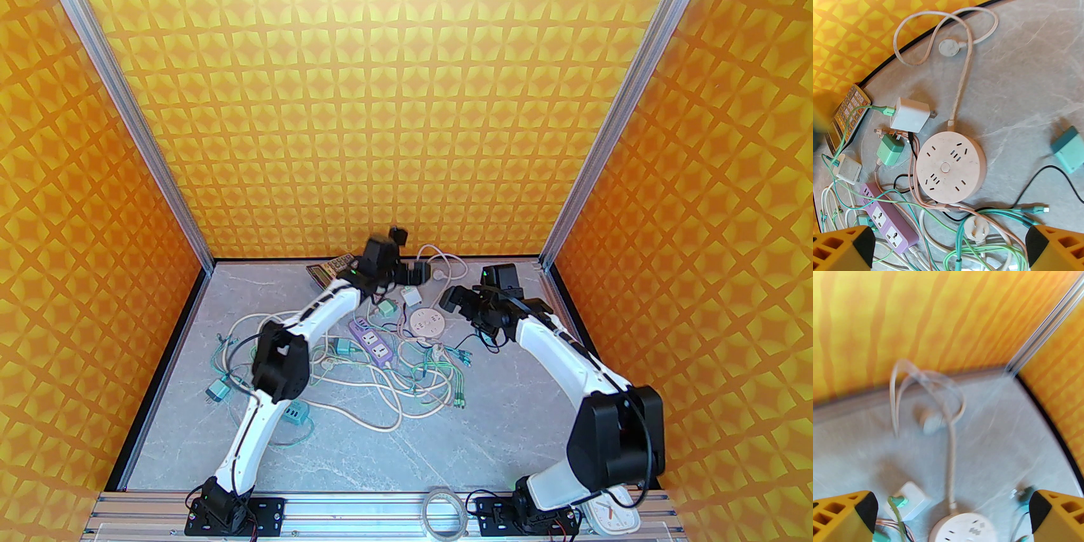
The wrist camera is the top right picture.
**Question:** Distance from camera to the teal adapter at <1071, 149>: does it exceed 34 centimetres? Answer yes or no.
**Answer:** No.

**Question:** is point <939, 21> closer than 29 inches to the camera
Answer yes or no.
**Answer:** Yes.

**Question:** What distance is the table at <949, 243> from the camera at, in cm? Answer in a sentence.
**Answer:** The table at <949, 243> has a depth from the camera of 24.4 centimetres.

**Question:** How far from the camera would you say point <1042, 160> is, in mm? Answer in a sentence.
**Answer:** The z-distance from the camera to point <1042, 160> is 207 millimetres.

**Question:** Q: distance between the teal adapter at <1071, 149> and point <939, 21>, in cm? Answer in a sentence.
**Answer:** From the teal adapter at <1071, 149> to point <939, 21> it is 35.6 centimetres.

